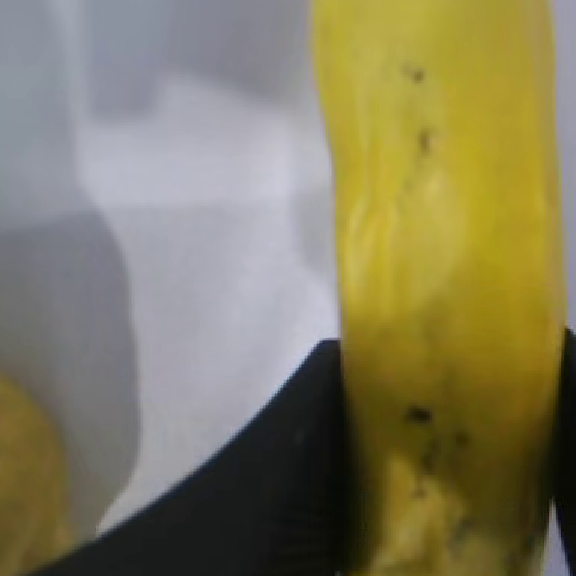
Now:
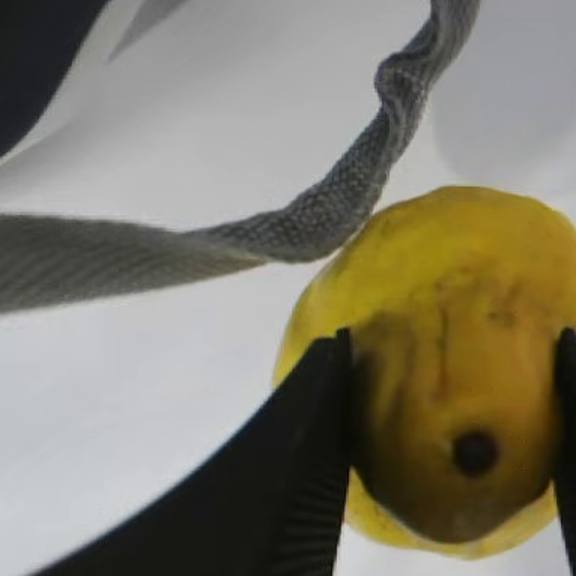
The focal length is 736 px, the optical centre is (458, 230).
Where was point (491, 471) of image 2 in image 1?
moved
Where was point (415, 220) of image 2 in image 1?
moved
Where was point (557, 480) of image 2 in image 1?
on the gripper
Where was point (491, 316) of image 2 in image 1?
moved
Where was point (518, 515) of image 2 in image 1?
moved
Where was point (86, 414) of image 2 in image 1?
out of view
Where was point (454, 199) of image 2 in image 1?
moved
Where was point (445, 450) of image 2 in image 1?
moved
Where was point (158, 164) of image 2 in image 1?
out of view
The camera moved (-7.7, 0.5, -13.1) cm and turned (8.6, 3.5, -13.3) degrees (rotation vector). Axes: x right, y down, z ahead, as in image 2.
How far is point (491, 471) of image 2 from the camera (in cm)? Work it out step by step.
In image 1: it moved, so can't triangulate
Depth ≈ 9.8 cm
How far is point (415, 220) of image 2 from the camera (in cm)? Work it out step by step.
In image 1: it moved, so can't triangulate
Depth ≈ 13.0 cm
